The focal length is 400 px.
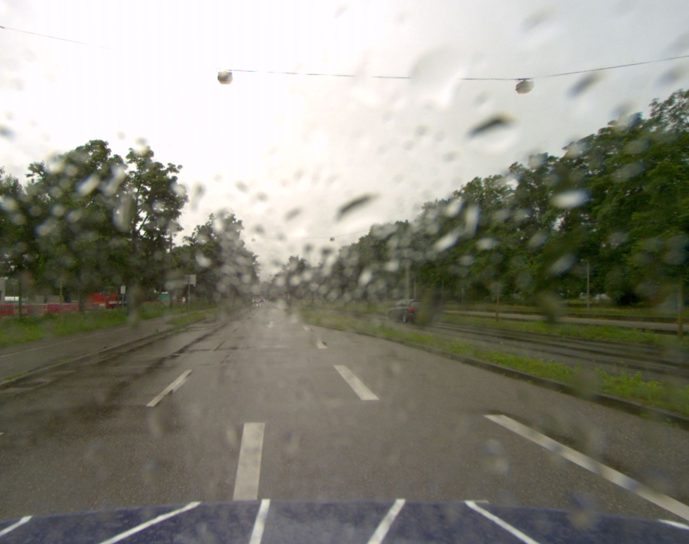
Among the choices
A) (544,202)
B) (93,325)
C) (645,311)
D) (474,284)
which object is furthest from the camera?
(474,284)

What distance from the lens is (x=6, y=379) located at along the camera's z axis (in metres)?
7.05

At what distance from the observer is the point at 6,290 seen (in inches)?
1790

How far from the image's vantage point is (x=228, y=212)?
4296 centimetres

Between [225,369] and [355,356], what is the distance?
147 inches

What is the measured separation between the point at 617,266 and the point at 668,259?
2699 centimetres

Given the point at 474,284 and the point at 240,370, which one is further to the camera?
the point at 474,284

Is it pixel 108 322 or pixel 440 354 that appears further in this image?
pixel 108 322

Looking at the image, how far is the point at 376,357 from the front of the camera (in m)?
11.0

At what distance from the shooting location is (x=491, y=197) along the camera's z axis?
6165 centimetres

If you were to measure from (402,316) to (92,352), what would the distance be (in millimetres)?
19757

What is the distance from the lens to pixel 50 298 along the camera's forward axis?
2084 inches

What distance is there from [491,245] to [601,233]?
1739 cm

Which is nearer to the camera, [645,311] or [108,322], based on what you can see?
[108,322]

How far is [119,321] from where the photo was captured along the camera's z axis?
22.7 metres

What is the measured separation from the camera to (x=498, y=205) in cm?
5502

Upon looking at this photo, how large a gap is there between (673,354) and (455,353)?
27.0ft

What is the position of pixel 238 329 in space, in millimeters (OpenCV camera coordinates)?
(-5626, 2983, 19799)

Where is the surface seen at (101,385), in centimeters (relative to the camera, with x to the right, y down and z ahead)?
(-498, 232, 720)

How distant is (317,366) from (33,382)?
6.26 meters

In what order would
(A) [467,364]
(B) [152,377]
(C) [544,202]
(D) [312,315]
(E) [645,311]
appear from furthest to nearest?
(C) [544,202]
(E) [645,311]
(D) [312,315]
(A) [467,364]
(B) [152,377]

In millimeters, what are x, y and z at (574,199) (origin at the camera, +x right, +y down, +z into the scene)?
(21556, -6791, 44902)

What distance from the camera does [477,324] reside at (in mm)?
25008
